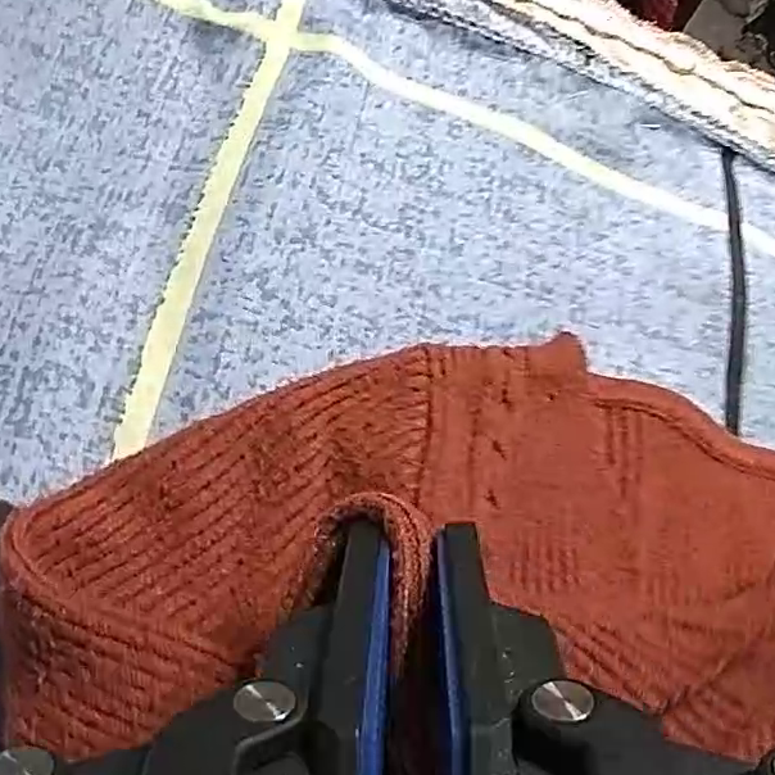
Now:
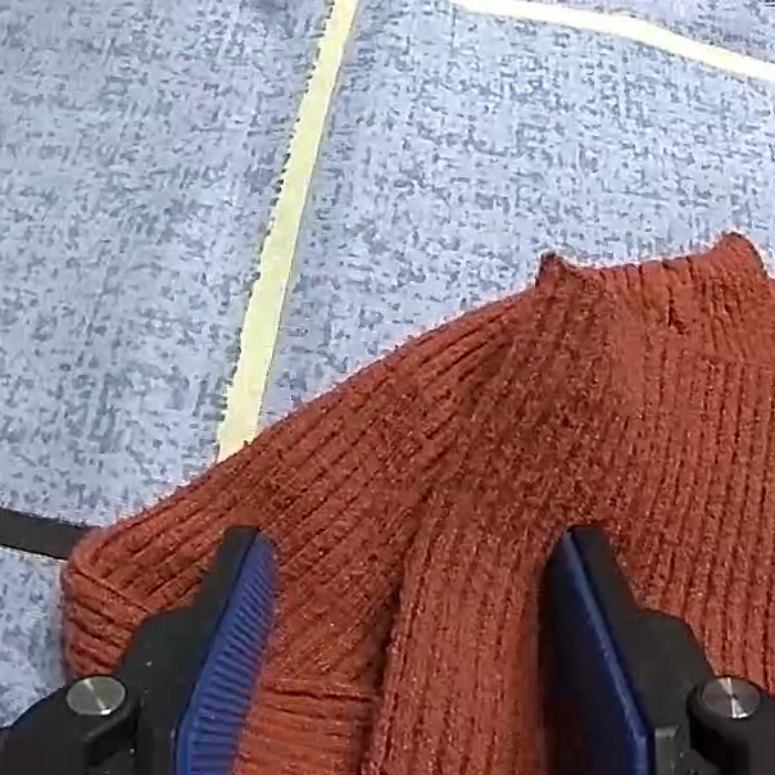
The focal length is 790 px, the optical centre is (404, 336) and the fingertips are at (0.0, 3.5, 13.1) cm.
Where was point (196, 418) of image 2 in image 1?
[98, 418]
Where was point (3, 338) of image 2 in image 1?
out of view
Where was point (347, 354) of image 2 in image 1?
[230, 384]
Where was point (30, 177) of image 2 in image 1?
out of view
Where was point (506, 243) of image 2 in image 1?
[374, 307]
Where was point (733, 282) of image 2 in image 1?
[558, 374]
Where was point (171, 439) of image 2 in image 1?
[75, 434]
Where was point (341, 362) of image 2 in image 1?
[225, 390]
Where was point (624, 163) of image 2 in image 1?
[485, 252]
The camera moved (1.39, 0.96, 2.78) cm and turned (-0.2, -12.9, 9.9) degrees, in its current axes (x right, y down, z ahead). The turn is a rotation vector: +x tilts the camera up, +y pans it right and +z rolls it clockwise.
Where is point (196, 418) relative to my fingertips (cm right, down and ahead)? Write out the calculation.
In image 1: (98, 418)
Lens distortion: too large to triangulate
Estimated depth ≈ 14.1 cm
Right of the camera = (x − centre x) × depth ÷ focal length = (196 − 404) × 14.1 ÷ 790 = -3.7 cm
Down from the camera = (y − centre y) × depth ÷ focal length = (418 − 336) × 14.1 ÷ 790 = 1.5 cm
Offset = (right, down, depth) − fingertips = (-3.7, 1.5, 14.1) − (0.0, 3.5, 13.1) = (-3.7, -2.0, 1.0) cm
Would the fingertips close on that exact spot? no
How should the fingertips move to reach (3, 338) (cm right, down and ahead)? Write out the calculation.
In image 1: out of view, so can't triangulate
Estimated depth ≈ 14.4 cm
Right of the camera ≈ -8.0 cm
Down from the camera ≈ 0.0 cm
Offset = (right, down, depth) − fingertips = (-8.0, 0.0, 14.4) − (0.0, 3.5, 13.1) = (-8.0, -3.5, 1.3) cm
Would the fingertips close on that exact spot? no
